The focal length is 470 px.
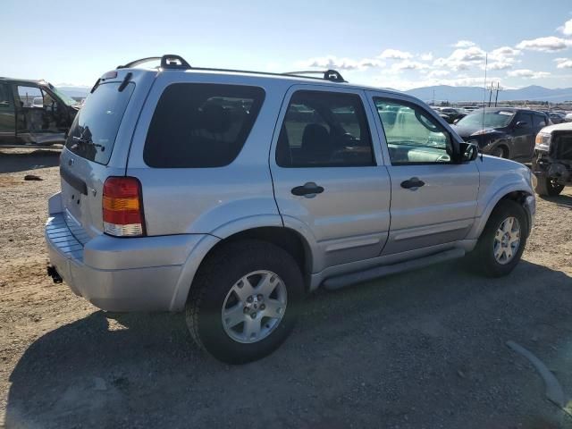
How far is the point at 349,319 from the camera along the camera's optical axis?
386 centimetres

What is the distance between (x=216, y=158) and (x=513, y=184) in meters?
3.24

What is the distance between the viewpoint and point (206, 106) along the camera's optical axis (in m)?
2.89

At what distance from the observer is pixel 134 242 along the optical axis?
2.62 metres

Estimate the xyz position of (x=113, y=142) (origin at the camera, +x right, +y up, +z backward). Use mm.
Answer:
(-997, 415, -2705)

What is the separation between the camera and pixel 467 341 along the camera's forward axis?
356cm

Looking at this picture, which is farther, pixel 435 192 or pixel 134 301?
pixel 435 192

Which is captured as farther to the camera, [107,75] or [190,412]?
[107,75]

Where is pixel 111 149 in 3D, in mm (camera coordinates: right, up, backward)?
(-1004, 372, -2697)

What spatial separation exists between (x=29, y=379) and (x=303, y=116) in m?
2.47

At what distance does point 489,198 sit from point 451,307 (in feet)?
3.71

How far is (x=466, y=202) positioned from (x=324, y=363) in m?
2.07

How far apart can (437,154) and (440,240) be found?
78 cm

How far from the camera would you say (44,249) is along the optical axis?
516 cm

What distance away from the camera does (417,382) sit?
9.93 ft

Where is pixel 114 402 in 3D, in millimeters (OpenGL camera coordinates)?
(-995, -1094, -2729)

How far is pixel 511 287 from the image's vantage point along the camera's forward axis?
4625 millimetres

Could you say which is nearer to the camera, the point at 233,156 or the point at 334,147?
the point at 233,156

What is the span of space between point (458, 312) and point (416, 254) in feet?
2.02

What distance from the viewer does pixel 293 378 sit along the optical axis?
3.04 metres

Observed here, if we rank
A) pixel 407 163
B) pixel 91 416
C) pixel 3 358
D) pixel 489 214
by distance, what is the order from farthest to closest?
pixel 489 214 → pixel 407 163 → pixel 3 358 → pixel 91 416

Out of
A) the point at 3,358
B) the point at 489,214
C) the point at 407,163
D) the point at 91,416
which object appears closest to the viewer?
the point at 91,416

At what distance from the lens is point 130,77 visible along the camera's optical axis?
2908 millimetres
